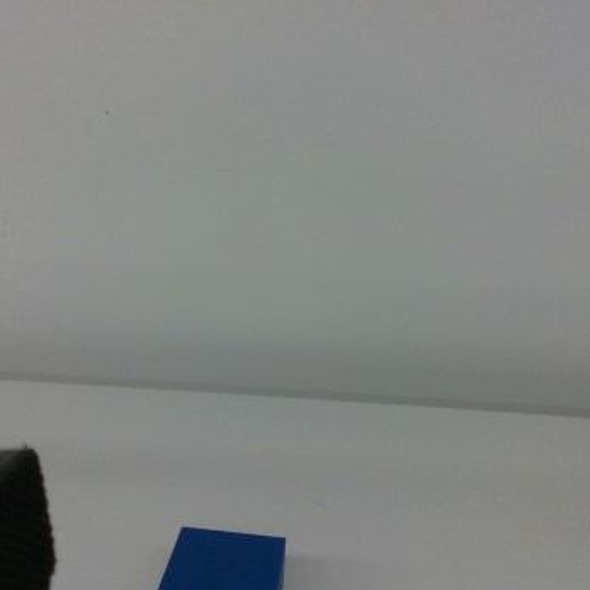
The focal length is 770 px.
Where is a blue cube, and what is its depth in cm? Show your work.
Position in the image: (225, 567)
Opposite edges: (168, 569), (281, 576)
Size in the image = sqrt((281 - 168)^2 + (576 - 569)^2) = 113 px
Physical size: about 5.5 cm
Distance from the camera = focal length * physical size / size in the image = 770 * 5.5 / 113 = 37.5 cm
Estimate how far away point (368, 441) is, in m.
0.556
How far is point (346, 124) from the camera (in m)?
0.578
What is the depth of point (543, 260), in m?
0.618
